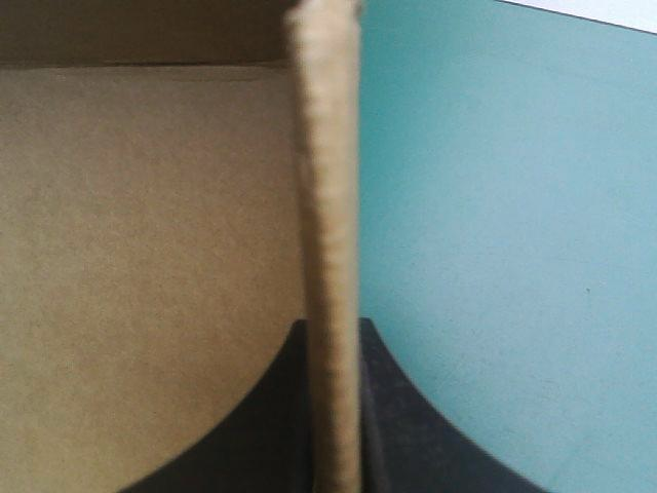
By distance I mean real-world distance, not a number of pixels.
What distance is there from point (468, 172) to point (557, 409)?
6.82 inches

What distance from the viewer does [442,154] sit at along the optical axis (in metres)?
0.40

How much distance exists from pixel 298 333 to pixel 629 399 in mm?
298

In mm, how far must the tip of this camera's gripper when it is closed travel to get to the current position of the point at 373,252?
260

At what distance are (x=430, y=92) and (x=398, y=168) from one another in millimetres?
72

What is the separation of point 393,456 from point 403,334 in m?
0.30

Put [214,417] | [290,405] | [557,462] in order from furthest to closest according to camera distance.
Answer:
[557,462] > [214,417] > [290,405]

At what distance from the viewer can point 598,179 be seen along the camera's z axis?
1.204 feet

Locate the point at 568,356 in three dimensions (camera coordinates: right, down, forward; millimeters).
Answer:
(156, 87, 333)

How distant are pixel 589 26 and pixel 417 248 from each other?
22.9cm

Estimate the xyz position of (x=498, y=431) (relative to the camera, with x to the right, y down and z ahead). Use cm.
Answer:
(10.9, 13.3, 32.6)

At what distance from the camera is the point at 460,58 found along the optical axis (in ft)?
1.38

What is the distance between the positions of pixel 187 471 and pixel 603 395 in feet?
1.08

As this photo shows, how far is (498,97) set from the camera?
0.40 m

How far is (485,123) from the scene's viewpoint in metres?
0.40

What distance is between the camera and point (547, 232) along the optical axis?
14.22 inches

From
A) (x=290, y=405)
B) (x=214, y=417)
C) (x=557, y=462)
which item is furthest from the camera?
(x=557, y=462)

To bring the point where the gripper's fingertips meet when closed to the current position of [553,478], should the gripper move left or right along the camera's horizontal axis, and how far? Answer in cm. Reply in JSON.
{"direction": "right", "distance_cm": 13.7}

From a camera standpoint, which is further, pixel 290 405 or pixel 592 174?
pixel 592 174

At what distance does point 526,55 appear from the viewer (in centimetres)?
41.1

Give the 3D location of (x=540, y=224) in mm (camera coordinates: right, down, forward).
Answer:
(152, 1, 364)

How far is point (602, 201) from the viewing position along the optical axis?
36.1cm

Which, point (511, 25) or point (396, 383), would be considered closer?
point (396, 383)

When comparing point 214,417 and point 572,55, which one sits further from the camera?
point 572,55

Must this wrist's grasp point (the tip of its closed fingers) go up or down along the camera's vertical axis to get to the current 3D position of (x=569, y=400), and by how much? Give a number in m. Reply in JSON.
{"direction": "down", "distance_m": 0.080}

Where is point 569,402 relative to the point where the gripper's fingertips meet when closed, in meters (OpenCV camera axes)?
(0.152, 0.081, 0.202)

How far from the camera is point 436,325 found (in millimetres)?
354
